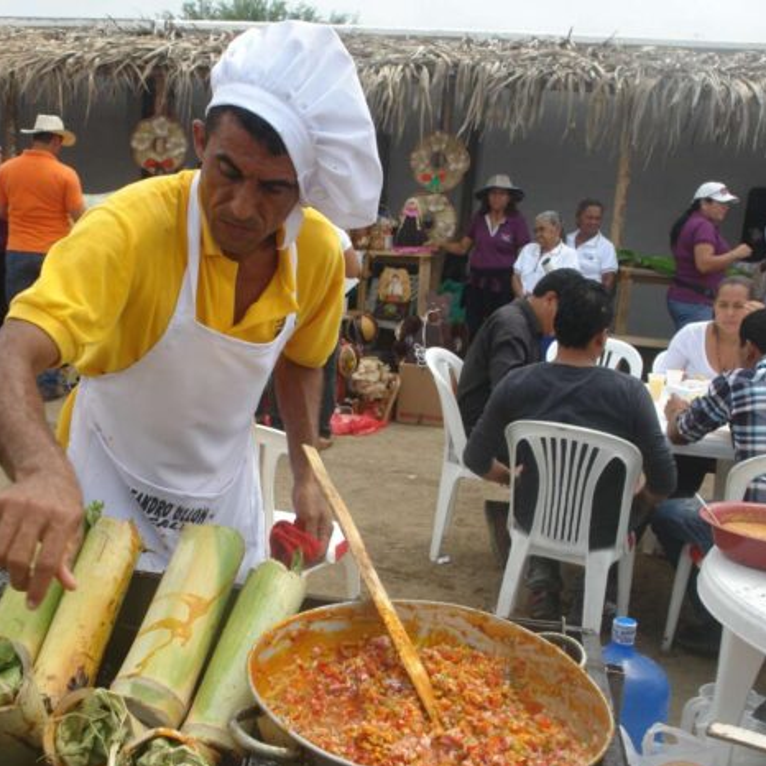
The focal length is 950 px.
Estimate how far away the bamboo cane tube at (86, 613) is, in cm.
154.6
